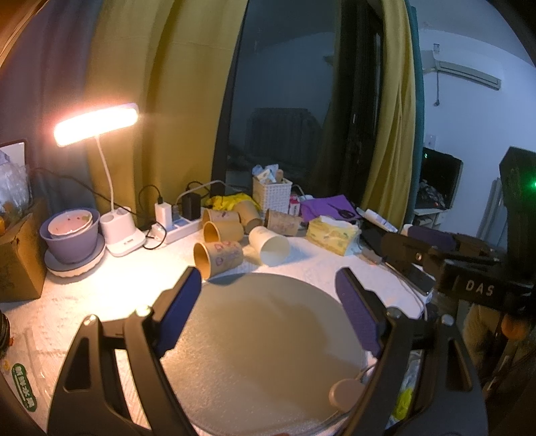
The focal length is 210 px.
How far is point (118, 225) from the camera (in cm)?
38.9
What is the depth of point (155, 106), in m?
0.379
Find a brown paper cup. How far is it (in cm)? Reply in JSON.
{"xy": [213, 258], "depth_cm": 35.0}
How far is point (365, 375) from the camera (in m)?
0.201
